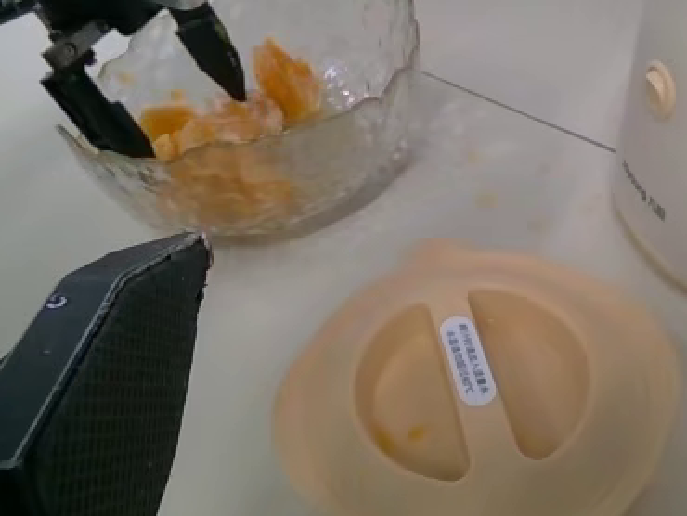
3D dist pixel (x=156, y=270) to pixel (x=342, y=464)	171 mm.
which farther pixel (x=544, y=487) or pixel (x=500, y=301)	Pixel (x=500, y=301).
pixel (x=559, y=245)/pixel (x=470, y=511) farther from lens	Pixel (x=559, y=245).
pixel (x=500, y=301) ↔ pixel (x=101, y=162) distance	176 mm.
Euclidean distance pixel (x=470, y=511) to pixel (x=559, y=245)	147 mm.
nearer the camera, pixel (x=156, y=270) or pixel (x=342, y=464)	Pixel (x=156, y=270).
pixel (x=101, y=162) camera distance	316 mm.
